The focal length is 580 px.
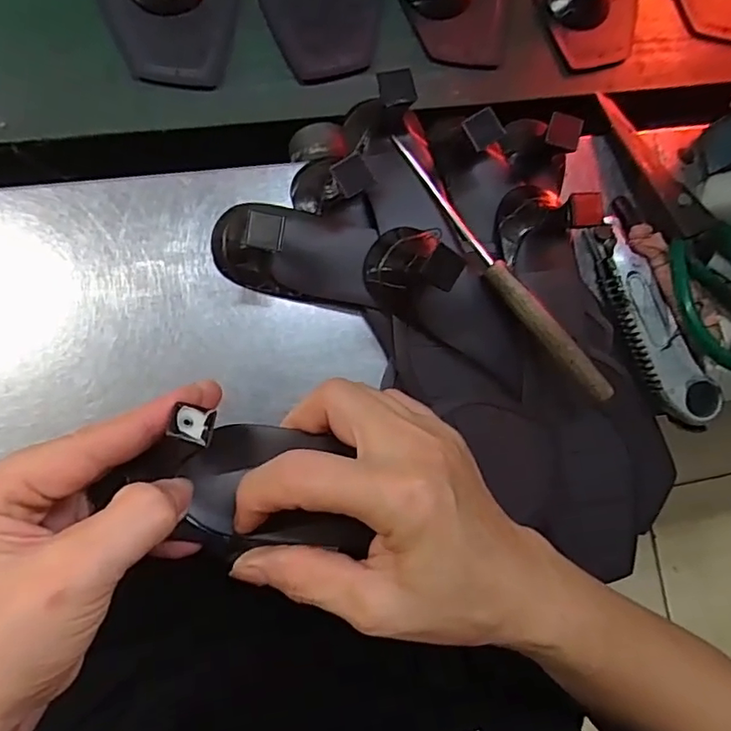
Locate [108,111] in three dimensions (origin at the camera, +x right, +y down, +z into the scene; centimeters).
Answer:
(-16.2, -16.0, 36.6)

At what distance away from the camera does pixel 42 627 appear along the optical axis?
0.602 ft

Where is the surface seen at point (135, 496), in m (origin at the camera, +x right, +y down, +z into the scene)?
(-0.082, 0.047, 0.207)

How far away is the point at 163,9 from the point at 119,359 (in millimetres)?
229

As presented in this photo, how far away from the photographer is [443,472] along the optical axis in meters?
0.23

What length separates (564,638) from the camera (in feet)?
0.78

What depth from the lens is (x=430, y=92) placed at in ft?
1.34

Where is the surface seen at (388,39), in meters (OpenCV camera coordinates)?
(0.016, -0.226, 0.404)

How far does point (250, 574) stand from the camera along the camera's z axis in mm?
238

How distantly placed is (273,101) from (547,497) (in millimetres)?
308

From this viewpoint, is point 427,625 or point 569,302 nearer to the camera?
point 427,625

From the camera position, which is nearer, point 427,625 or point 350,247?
point 427,625

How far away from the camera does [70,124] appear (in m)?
0.36

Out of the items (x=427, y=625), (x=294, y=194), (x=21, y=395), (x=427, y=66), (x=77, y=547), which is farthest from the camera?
(x=427, y=66)

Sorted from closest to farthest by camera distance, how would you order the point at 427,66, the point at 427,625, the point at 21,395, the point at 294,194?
1. the point at 427,625
2. the point at 21,395
3. the point at 294,194
4. the point at 427,66

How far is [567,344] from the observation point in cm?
33.4

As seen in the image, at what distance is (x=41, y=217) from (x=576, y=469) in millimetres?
353

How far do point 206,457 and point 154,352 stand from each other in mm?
114

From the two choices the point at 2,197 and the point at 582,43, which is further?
the point at 582,43

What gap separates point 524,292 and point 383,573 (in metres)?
0.18

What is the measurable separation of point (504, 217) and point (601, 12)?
0.640 ft

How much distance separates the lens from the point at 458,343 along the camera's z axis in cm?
35.1

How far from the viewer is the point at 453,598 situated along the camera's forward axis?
217 mm
